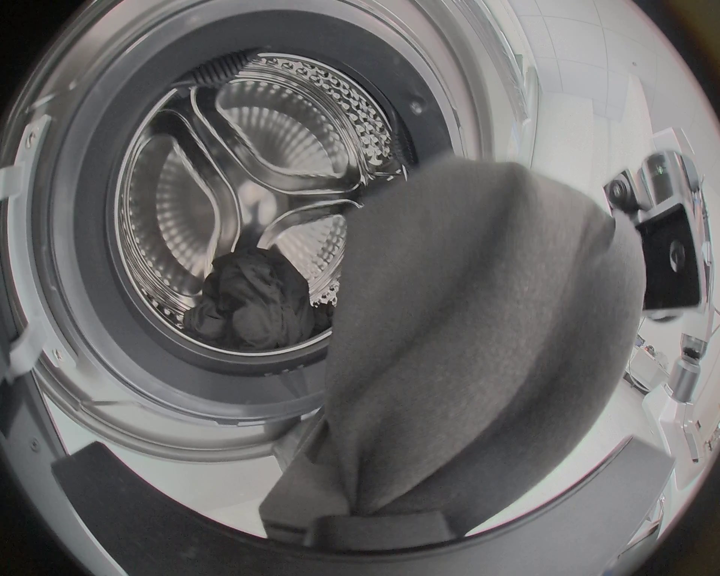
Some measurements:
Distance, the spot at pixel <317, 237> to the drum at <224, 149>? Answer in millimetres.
263 millimeters

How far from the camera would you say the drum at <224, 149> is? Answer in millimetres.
237 millimeters

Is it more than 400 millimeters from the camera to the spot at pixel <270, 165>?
no

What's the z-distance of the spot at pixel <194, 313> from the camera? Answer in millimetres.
233 millimeters

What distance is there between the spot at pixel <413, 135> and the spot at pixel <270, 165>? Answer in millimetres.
261 millimeters

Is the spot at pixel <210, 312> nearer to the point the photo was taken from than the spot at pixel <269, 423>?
no

